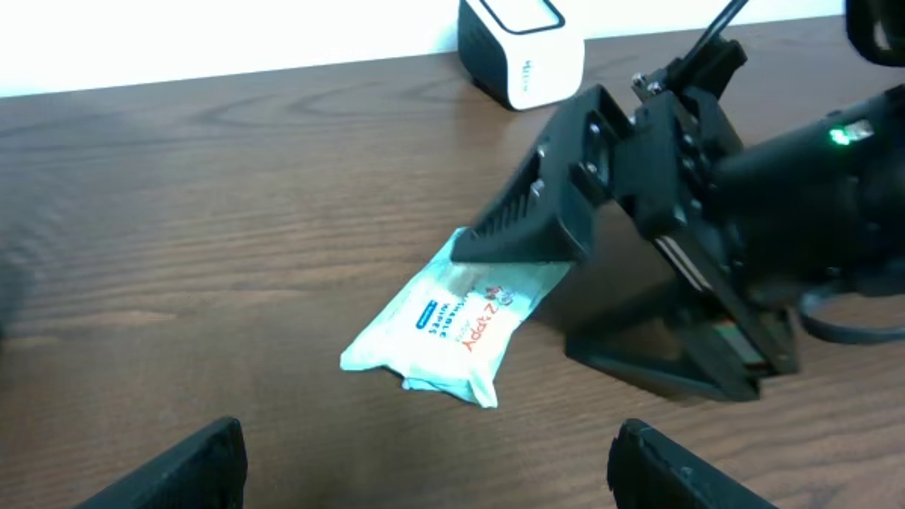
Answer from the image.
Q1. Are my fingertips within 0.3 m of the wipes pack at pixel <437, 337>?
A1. Yep

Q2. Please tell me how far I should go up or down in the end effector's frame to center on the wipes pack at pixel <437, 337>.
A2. Down 0.065 m

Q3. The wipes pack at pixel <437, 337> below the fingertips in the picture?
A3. Nope

